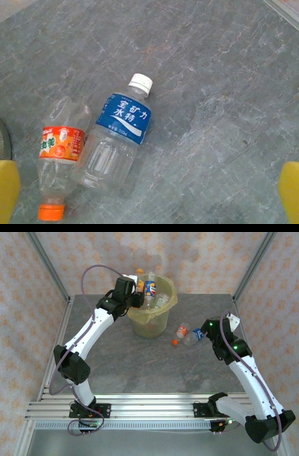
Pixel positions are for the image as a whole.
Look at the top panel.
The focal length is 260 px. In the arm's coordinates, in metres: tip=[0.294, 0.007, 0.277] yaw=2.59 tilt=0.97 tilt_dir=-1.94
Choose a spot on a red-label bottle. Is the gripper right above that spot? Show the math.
Red-label bottle: at (61, 147)
Going straight down, the gripper lands at: (204, 202)
Error right in the image ≈ -0.170 m
Error up in the image ≈ 0.062 m
Image right, in the arm's axes = (cos(yaw), sin(yaw)) = (cos(2.59), sin(2.59)) = (-0.852, 0.524)
Image up, in the arm's axes = (-sin(yaw), cos(yaw)) = (-0.524, -0.852)
Move = error right · image right + error up · image up = -0.170 · (-0.852, 0.524) + 0.062 · (-0.524, -0.852) = (0.112, -0.142) m
Goal = tip + move = (0.294, 0.007) + (0.112, -0.142) = (0.406, -0.135) m
Distance to move = √(0.112² + (-0.142)²) = 0.181 m
Lined up (within 0.02 m)? 0.181 ≥ 0.02, so no
